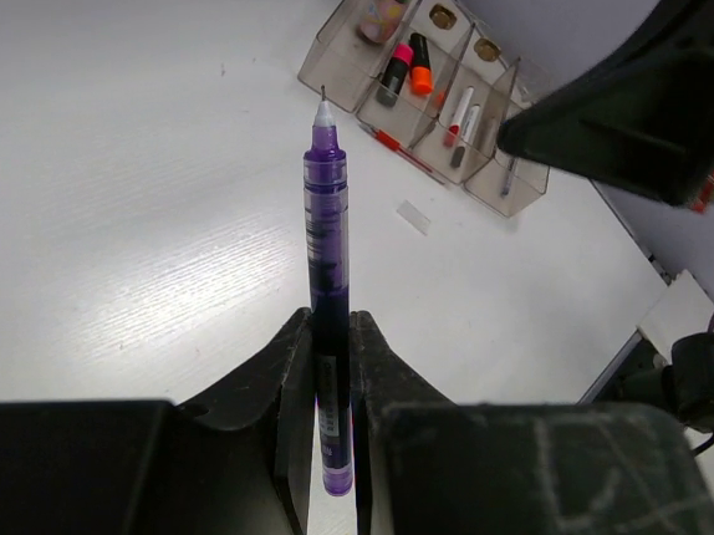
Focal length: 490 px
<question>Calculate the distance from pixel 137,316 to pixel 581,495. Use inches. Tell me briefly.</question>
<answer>roughly 15.3 inches</answer>
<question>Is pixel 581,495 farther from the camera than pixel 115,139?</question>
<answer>No.</answer>
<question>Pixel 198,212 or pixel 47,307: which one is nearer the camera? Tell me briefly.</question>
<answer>That's pixel 47,307.</answer>
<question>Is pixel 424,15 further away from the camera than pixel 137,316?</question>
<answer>Yes.</answer>
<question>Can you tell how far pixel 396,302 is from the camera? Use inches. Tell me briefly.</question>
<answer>19.1 inches or so.</answer>
